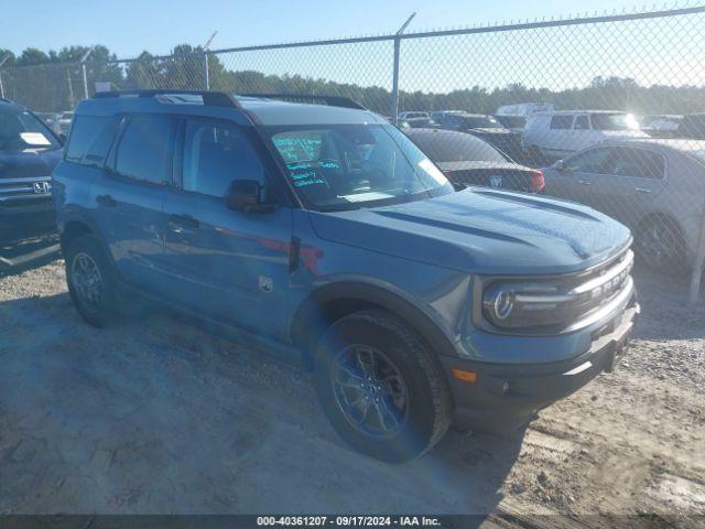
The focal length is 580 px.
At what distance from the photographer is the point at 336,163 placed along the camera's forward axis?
12.5 feet

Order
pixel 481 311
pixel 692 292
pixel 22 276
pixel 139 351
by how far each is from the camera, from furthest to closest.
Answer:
pixel 22 276
pixel 692 292
pixel 139 351
pixel 481 311

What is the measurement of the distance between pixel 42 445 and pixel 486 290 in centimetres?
269

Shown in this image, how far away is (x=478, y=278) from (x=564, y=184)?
557cm

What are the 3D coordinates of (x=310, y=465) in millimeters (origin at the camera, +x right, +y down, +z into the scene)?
(-236, 1120, 3217)

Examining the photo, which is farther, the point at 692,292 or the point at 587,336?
the point at 692,292

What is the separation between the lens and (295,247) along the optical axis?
3287mm

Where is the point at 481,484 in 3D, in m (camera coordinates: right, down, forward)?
(0.69, 1.17, 3.07)

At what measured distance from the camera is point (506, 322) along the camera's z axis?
107 inches

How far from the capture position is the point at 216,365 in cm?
438

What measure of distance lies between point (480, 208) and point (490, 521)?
179cm

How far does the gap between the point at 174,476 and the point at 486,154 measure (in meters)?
5.65

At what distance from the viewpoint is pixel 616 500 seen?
115 inches

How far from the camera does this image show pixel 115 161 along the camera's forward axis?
459 cm

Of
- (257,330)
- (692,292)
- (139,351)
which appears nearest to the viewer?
(257,330)

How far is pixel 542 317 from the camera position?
2766 mm

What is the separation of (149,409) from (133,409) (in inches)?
3.9

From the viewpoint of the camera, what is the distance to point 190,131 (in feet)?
13.0

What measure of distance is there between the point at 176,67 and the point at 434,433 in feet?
29.6

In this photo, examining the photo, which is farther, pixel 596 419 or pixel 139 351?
pixel 139 351

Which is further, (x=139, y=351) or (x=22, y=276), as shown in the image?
(x=22, y=276)

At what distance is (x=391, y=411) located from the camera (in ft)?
10.3

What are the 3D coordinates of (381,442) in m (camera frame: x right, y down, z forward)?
(0.16, 0.98, 3.17)
